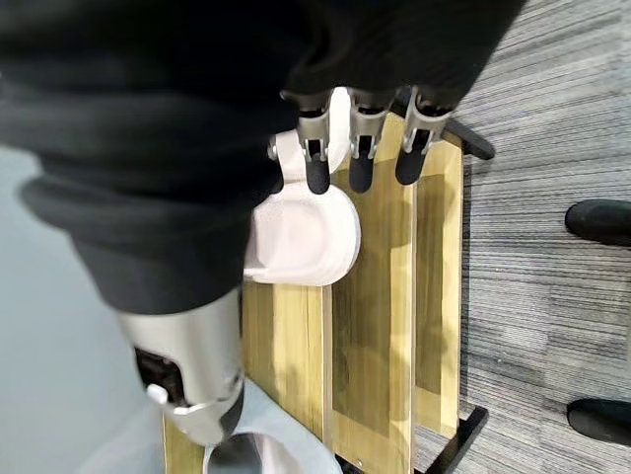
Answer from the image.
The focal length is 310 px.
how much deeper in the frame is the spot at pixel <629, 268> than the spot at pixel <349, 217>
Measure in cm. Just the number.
21.6
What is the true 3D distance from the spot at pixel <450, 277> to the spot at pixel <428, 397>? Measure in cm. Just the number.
23.3
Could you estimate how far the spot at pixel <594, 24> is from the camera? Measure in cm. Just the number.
47.0
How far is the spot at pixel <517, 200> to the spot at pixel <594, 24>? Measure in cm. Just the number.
28.8
